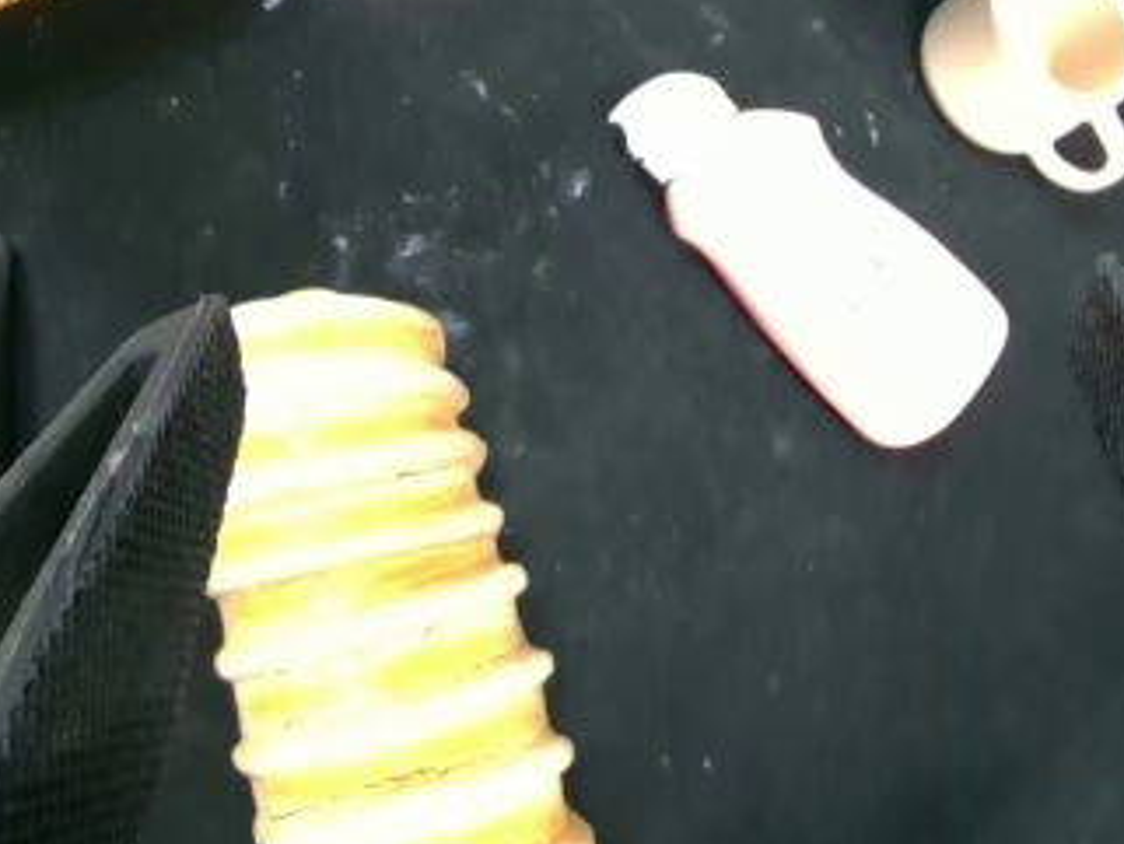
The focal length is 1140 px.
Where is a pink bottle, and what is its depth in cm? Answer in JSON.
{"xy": [887, 323], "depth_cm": 28.9}
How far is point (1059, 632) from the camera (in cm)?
31.5
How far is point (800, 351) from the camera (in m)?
0.291
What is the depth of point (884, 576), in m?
0.301
